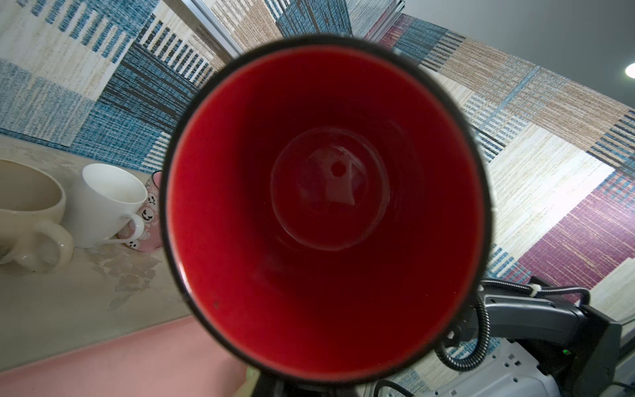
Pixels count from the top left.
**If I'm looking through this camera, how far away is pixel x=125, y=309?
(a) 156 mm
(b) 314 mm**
b

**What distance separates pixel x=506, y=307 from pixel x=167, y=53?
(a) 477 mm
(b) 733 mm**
b

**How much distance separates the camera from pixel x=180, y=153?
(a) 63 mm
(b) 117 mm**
a

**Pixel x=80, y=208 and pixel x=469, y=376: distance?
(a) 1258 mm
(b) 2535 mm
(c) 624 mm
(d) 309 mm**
c

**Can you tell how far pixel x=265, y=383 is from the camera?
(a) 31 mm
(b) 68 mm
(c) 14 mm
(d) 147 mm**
b

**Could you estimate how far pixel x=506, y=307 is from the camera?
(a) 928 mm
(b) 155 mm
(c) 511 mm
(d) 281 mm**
d

